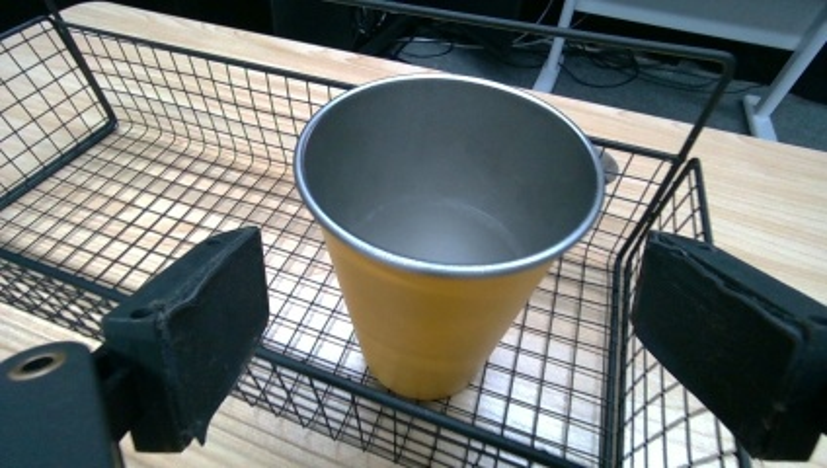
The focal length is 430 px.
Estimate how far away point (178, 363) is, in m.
0.056
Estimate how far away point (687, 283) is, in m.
0.072
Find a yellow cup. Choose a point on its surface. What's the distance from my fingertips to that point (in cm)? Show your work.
Where the fingertips would meet: at (446, 258), depth ≈ 11.2 cm
Yellow cup: at (439, 283), depth ≈ 9.7 cm
Forward = object depth − fingertip depth = 9.7 − 11.2 = -1.5 cm
Right of the fingertips ≈ -0.3 cm
Down from the fingertips ≈ 0.5 cm
Total distance = √(forward² + right² + down²) = √((-1.5)² + (-0.3)² + 0.5²) = 1.6 cm
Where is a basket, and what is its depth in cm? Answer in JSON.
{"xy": [147, 195], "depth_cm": 26.8}
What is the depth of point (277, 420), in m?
0.180
